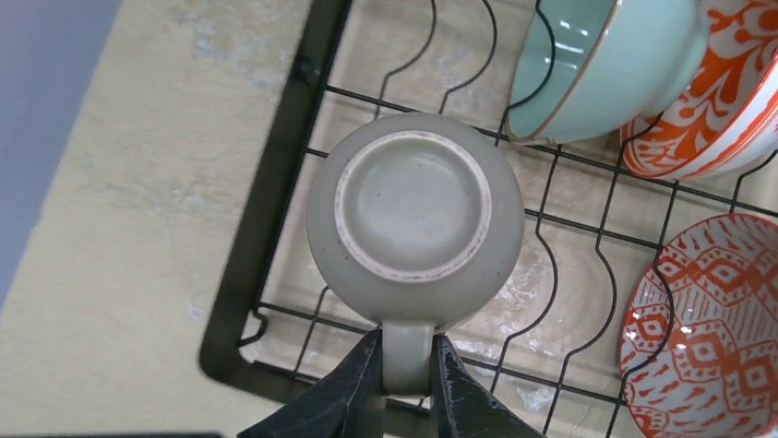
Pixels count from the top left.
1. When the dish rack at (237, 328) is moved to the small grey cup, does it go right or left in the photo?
right
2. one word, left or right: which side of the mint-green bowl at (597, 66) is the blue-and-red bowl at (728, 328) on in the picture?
right
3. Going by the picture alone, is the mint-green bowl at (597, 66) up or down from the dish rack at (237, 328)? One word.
up
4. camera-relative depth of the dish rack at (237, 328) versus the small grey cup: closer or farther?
farther
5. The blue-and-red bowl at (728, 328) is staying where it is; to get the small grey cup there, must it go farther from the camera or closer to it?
farther
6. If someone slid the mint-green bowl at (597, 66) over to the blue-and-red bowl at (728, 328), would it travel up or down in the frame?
down
